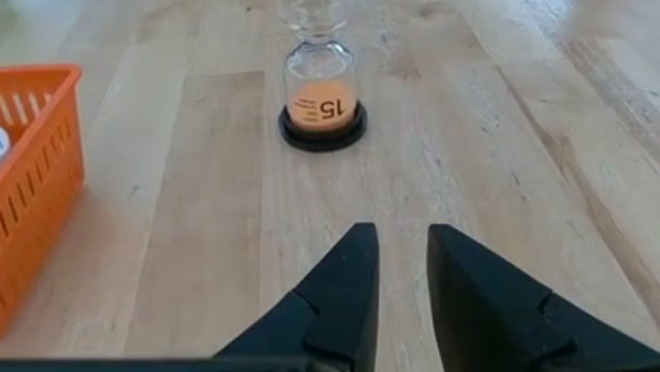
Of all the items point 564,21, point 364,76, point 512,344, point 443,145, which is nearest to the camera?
point 512,344

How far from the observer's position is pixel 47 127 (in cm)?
21.4

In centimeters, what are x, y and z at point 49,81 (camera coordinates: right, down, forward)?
(-11.9, -4.5, 23.2)

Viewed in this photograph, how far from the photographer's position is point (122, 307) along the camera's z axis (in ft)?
0.685

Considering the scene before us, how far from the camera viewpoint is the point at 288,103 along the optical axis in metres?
0.271

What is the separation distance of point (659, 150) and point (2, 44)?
413mm

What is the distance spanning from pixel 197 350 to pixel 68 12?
1.072ft

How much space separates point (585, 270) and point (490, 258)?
0.141 metres

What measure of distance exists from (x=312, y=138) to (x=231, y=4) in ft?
0.628

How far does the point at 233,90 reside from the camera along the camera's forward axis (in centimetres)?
31.7

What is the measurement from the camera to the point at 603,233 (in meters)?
0.220

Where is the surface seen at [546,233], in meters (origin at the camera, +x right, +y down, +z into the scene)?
(0.089, 0.019, 0.222)

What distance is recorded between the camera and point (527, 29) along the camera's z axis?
35.4 cm

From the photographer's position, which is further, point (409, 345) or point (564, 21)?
point (564, 21)

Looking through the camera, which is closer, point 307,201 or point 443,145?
point 307,201

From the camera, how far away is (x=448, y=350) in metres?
0.092

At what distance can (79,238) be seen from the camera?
0.774 ft

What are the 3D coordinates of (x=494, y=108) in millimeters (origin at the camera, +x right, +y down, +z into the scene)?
(89, -42, 290)

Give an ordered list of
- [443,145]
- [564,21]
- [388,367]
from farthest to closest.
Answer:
[564,21]
[443,145]
[388,367]

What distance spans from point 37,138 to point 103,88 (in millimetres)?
128

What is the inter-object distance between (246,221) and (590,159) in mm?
163

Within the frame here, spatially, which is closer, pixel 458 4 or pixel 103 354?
pixel 103 354

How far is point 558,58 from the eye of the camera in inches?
12.82
